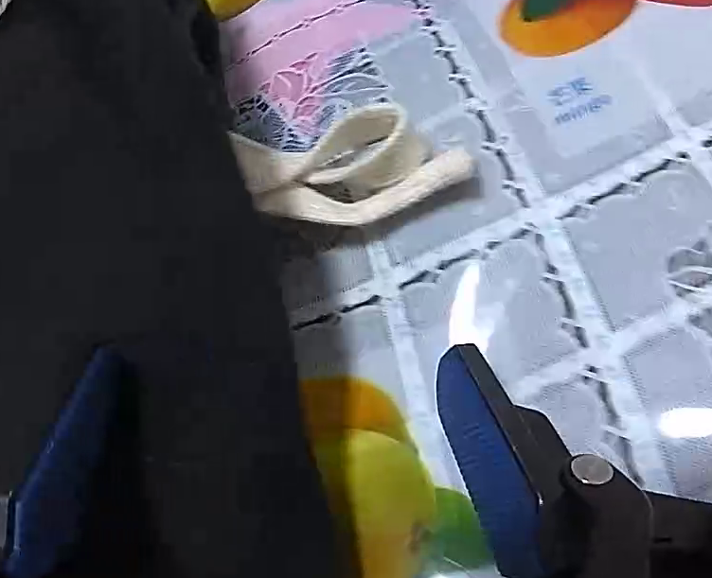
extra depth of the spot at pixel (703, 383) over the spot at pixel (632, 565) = 0.039 meters
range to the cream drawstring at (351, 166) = 0.146 meters
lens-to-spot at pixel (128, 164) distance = 0.134 meters
